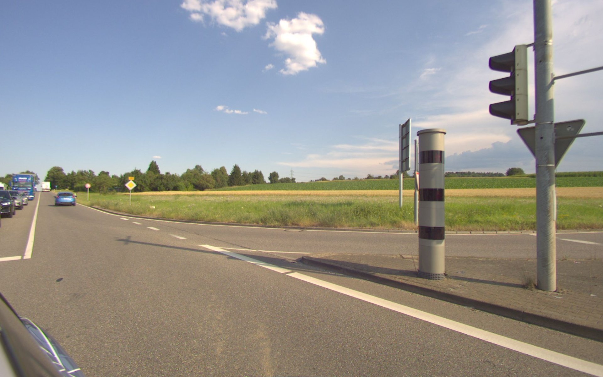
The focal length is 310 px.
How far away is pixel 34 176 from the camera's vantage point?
50.3 meters

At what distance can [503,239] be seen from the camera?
10.2 meters

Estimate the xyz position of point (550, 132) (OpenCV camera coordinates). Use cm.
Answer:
(363, -77, 449)

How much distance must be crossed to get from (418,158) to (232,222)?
28.6ft

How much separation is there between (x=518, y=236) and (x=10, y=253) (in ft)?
49.0

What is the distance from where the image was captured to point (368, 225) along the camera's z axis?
1298 centimetres

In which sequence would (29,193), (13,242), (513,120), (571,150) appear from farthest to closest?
(29,193) → (13,242) → (513,120) → (571,150)

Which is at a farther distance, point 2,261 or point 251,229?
point 251,229

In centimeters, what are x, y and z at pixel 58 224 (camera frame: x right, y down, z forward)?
(-1142, 173, 1502)

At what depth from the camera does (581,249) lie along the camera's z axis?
8186mm

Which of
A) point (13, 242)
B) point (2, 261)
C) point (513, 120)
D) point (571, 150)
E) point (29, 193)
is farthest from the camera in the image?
point (29, 193)

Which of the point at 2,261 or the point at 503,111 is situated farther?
the point at 2,261

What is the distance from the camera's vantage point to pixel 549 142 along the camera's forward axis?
4.46m

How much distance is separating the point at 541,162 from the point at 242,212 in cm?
1273

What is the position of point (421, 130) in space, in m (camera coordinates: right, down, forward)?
(2.05, -0.92, 5.18)

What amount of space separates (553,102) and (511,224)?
9.52 meters

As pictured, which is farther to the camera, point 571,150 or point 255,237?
point 255,237

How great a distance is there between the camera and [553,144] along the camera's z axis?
4.43m

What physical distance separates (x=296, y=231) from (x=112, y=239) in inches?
250

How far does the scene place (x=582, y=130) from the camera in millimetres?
4361

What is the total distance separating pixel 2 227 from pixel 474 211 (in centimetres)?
2099

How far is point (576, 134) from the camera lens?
14.2ft

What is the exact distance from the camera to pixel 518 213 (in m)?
13.8
